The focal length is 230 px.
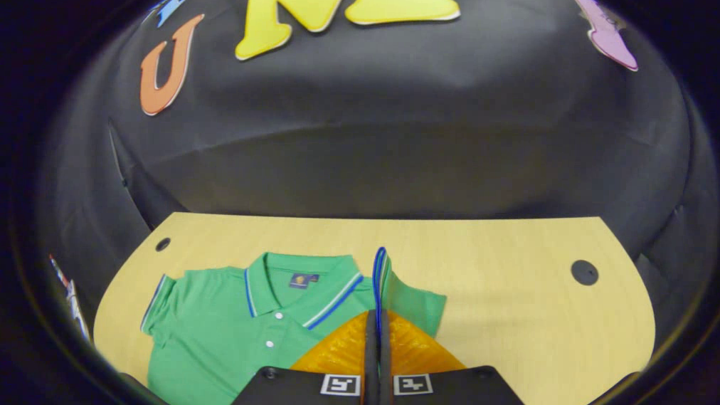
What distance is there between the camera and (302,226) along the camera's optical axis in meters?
0.40

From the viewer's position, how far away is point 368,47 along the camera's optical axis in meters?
0.23

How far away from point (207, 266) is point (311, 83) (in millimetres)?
379

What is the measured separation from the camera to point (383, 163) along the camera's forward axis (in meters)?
0.33

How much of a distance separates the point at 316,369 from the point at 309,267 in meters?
0.24

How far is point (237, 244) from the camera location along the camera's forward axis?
14.76 inches

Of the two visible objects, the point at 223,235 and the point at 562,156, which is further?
the point at 223,235

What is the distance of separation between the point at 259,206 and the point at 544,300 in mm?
525

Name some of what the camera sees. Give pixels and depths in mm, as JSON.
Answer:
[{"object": "collar", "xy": [302, 285], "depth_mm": 280}, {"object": "bench", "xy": [525, 336], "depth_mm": 158}]

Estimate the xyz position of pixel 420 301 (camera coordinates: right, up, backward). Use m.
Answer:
(0.069, -0.130, -0.236)

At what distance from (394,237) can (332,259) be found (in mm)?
104

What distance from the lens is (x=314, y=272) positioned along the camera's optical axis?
0.30 meters

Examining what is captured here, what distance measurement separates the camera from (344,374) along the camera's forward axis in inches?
2.62

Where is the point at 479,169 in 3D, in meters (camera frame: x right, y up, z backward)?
(0.176, 0.058, -0.302)

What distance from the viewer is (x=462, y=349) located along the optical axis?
0.559 ft

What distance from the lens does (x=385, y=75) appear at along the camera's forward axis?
0.825 feet

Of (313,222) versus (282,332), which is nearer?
(282,332)

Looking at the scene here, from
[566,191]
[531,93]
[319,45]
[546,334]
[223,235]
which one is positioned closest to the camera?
[546,334]
